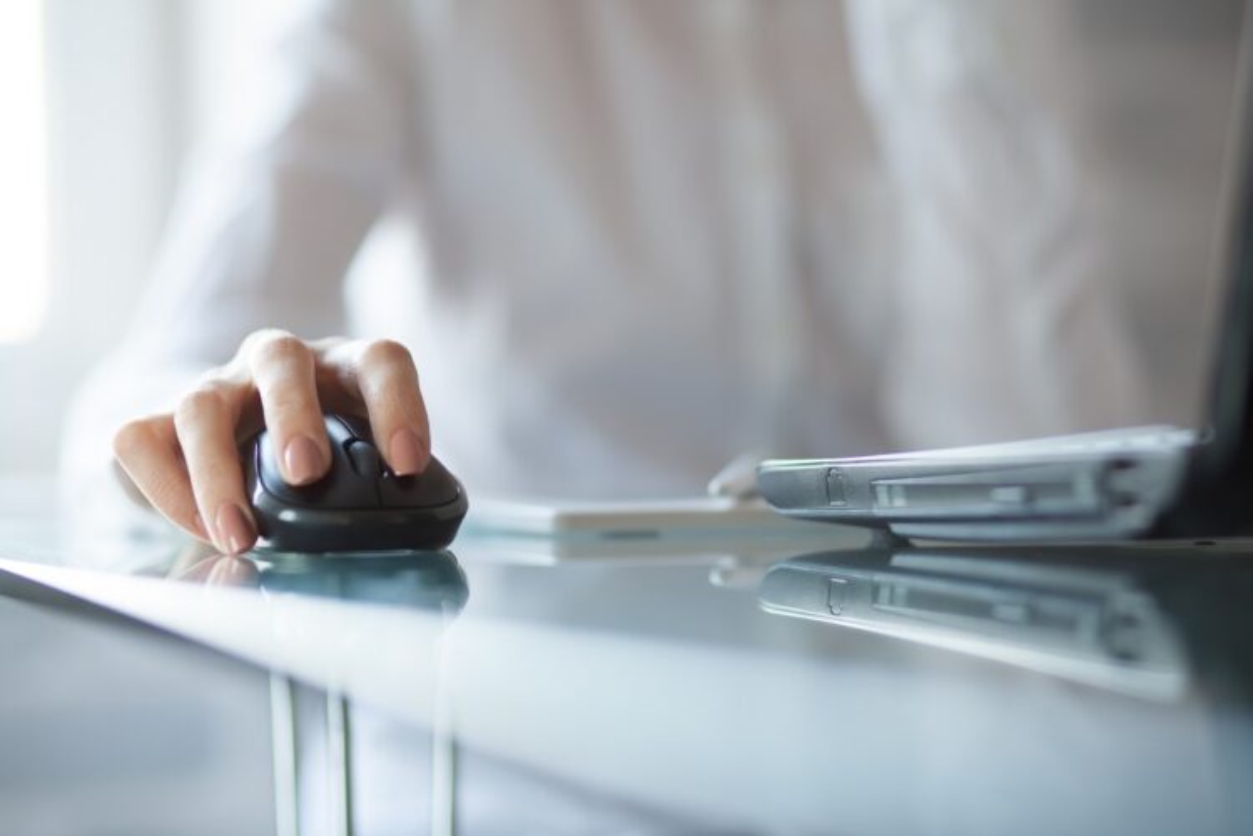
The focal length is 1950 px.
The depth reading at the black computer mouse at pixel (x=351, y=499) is fifty-three centimetres.
